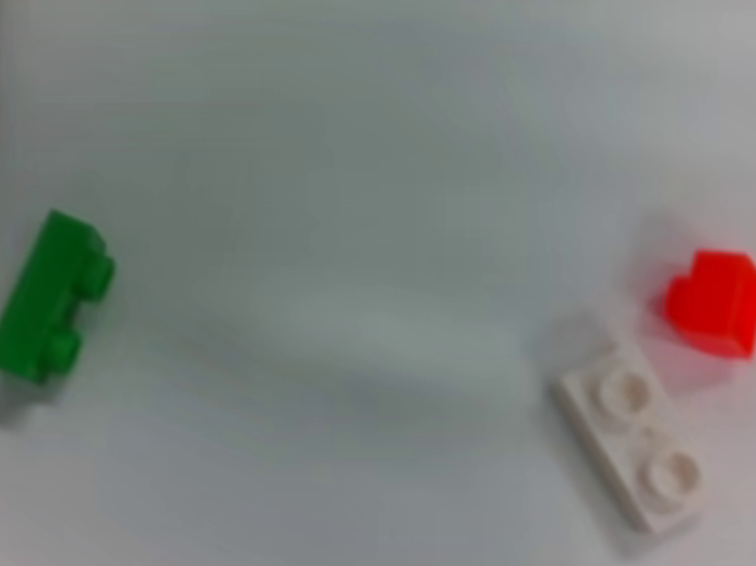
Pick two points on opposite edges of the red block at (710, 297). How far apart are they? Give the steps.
Actual size: about 1.9 cm
Opposite edges: (698, 349), (721, 251)
Size in pixels = sqrt((721 - 698)^2 + (349 - 251)^2) = 101 px
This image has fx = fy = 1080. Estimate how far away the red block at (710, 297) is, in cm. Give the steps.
Depth = focal length * actual size / size in pixels = 1080 * 1.9 / 101 = 20.3 cm
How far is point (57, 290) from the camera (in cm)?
20.4
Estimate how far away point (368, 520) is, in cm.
20.6
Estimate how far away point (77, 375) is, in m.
0.21
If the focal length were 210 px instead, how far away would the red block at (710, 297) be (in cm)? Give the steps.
Depth = focal length * actual size / size in pixels = 210 * 1.9 / 101 = 4.0 cm
